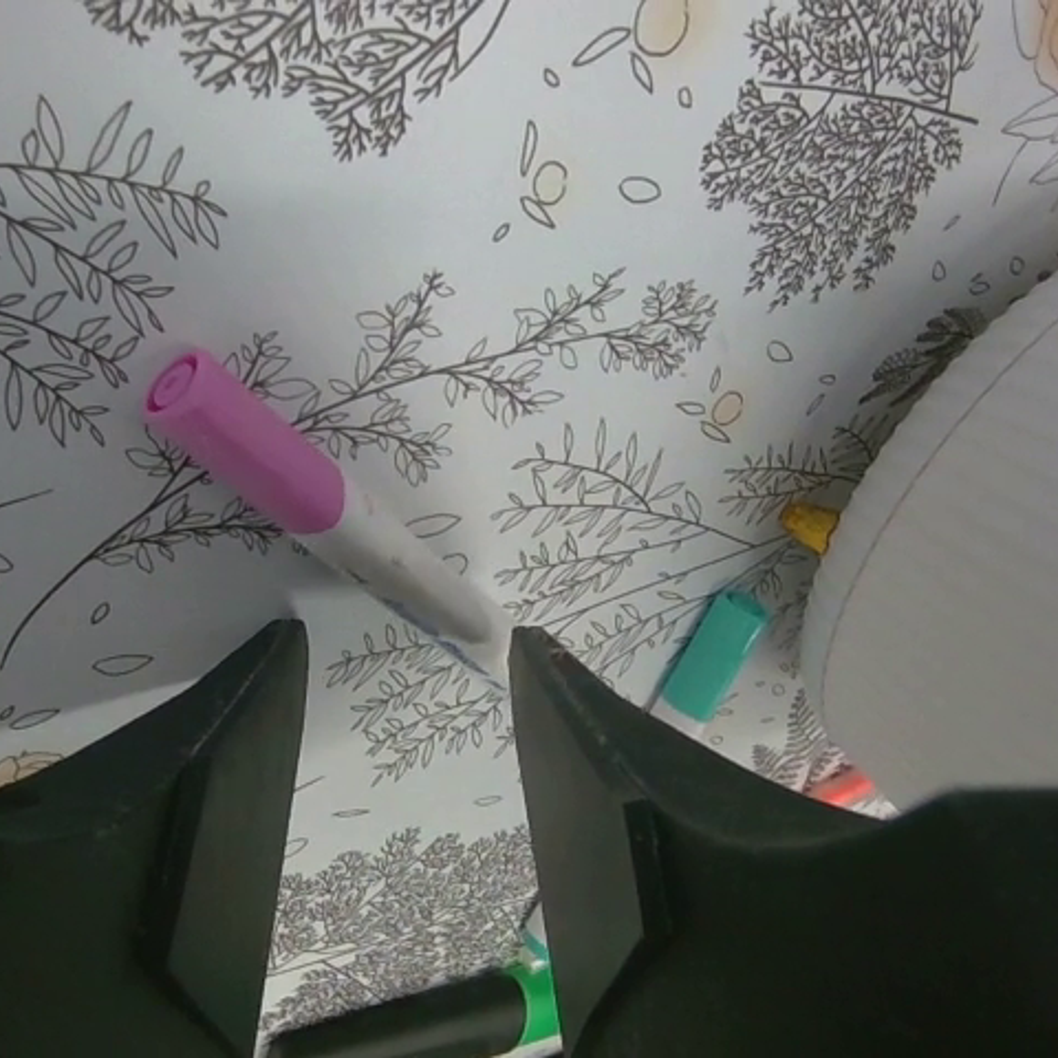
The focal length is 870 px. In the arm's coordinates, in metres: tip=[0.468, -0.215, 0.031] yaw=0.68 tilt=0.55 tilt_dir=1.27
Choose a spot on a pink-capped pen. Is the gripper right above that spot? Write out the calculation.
Pink-capped pen: pixel (201, 408)
Where the gripper would land: (381, 609)
Gap right in the image ≈ -0.029 m
Gap up in the image ≈ 0.050 m
Image right, in the arm's axes = (cos(yaw), sin(yaw)) = (cos(0.68), sin(0.68)) = (0.778, 0.629)
Image up, in the arm's axes = (-sin(yaw), cos(yaw)) = (-0.629, 0.778)
Move = gap right · image right + gap up · image up = -0.029 · (0.778, 0.629) + 0.050 · (-0.629, 0.778) = (-0.054, 0.021) m
Goal = tip + move = (0.468, -0.215) + (-0.054, 0.021) = (0.414, -0.194) m
Length of the move = √((-0.054)² + 0.021²) = 0.058 m
Lined up (within 0.02 m)? 0.058 ≥ 0.02, so no
